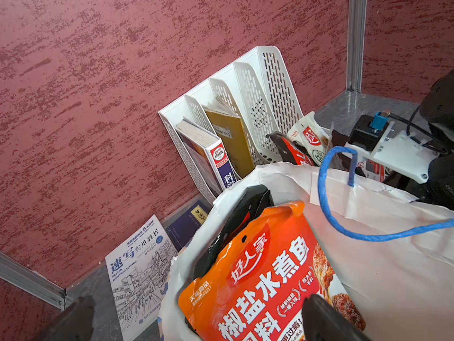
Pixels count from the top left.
sideways move to the glossy black pouch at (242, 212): right 2.2 in
the glossy black pouch distance from viewpoint: 10.5 in
